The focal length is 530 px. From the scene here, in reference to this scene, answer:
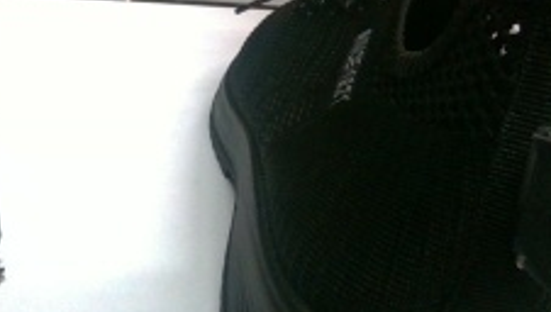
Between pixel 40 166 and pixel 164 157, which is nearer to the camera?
pixel 40 166

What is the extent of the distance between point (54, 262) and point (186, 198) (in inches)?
2.43

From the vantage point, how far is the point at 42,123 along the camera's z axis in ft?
0.794

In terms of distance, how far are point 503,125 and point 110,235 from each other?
0.456 feet

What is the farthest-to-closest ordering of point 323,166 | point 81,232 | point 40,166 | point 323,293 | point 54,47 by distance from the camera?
point 54,47 → point 40,166 → point 81,232 → point 323,166 → point 323,293

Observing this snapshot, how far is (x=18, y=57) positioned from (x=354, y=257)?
259 mm

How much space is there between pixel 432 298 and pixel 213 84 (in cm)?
23.7

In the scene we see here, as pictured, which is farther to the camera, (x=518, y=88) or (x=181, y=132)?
(x=181, y=132)

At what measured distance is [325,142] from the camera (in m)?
0.163

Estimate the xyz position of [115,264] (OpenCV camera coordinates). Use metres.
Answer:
(-0.055, 0.037, 0.177)

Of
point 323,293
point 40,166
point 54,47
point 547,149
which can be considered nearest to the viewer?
point 547,149

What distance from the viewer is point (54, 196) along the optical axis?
0.199m

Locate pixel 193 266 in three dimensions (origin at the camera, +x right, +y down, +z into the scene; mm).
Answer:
(-29, 39, 186)

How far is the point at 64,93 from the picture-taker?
270mm

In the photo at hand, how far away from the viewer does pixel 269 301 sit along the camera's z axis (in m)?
0.138

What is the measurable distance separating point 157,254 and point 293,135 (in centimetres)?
6.4

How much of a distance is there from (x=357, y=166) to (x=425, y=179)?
0.029 m

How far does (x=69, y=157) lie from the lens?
0.732ft

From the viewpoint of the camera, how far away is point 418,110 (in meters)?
0.123

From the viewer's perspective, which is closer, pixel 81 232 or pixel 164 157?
pixel 81 232

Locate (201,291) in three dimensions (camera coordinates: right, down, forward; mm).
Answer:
(-25, 45, 177)

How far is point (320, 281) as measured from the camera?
0.407 ft

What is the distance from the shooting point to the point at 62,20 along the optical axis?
35.9cm
